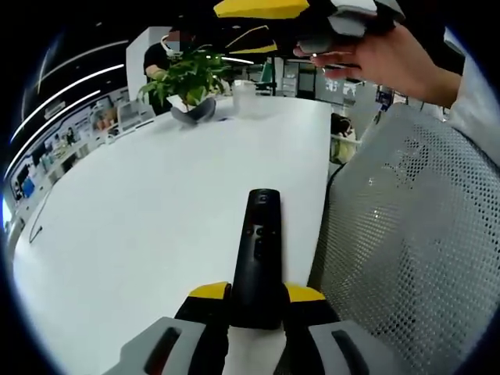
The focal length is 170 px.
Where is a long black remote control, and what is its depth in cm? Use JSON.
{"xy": [258, 292], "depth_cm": 10.0}
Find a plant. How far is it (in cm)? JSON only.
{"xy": [195, 73], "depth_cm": 39.2}
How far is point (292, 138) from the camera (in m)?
0.38
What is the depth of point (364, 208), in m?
0.13
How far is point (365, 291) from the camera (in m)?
0.09
